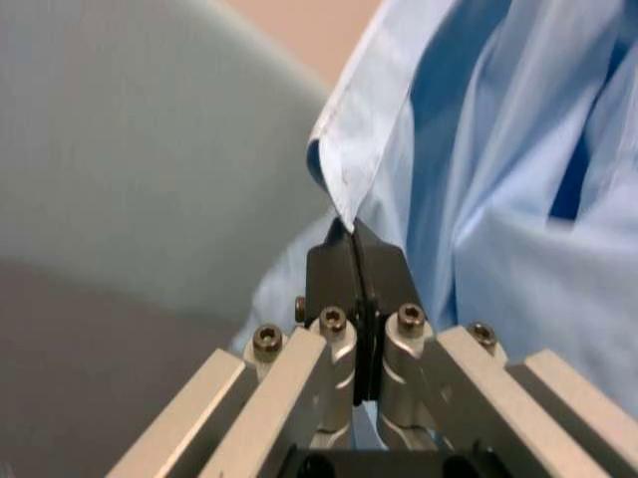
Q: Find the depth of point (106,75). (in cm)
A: It's 41.8 cm away.
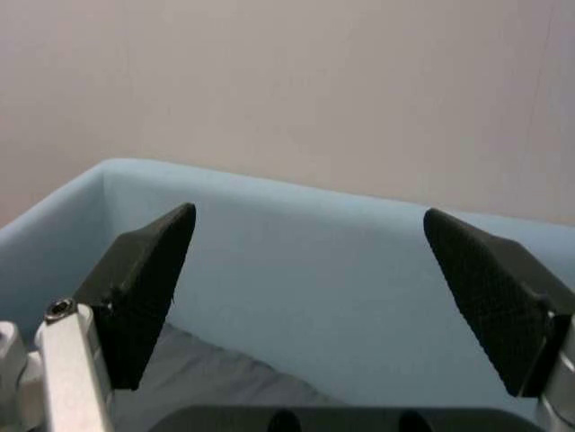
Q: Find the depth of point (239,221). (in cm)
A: It's 78.7 cm away.
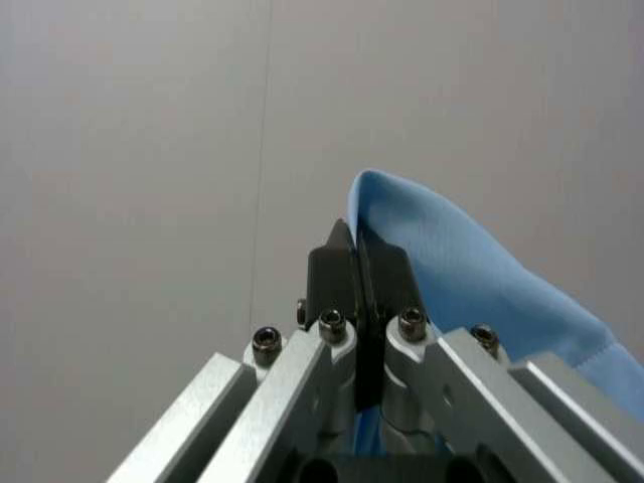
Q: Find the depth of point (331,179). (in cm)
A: It's 62.4 cm away.
